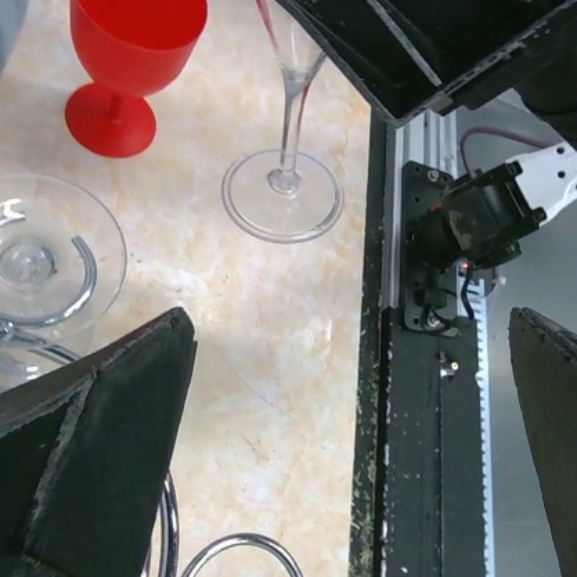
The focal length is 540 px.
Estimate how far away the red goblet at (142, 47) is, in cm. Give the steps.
Actual span: about 7.6 cm
Edge pixels: (75, 45), (191, 50)
Span in the image = sqrt((191 - 75)^2 + (50 - 45)^2) = 116 px
Distance from the camera = focal length * actual span / span in the image = 540 * 7.6 / 116 = 35.4 cm
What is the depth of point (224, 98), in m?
0.539
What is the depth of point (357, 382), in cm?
51.8
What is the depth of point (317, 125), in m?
0.587
